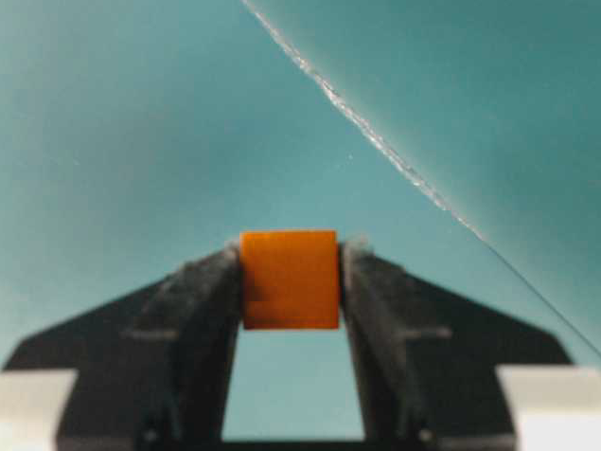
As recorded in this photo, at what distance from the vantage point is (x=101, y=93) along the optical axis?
12.48 inches

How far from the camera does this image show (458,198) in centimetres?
30.5

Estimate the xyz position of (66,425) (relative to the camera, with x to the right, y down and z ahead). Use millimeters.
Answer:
(-29, 25, 77)

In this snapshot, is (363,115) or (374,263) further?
(363,115)

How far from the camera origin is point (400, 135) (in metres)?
0.306

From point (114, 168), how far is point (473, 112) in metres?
0.180

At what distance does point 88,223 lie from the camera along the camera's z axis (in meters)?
0.311

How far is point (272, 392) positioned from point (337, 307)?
17.5cm

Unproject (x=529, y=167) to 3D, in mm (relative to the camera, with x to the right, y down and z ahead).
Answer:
(108, -27, 290)

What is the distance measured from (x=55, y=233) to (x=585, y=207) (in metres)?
0.258

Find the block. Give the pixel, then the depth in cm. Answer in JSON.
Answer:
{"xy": [289, 279], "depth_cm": 14.0}

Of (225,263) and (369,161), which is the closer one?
(225,263)

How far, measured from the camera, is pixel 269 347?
0.303 m

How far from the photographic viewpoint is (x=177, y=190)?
12.25 inches

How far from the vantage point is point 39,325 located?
306 millimetres

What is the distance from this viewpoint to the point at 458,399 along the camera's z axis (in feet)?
0.252

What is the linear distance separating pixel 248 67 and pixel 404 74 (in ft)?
0.260
